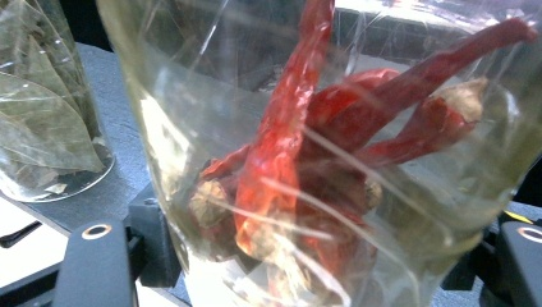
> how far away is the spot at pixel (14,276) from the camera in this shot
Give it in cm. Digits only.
34.2
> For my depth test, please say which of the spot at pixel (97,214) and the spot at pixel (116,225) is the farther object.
spot at pixel (97,214)
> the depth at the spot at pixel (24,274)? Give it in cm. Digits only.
34.5
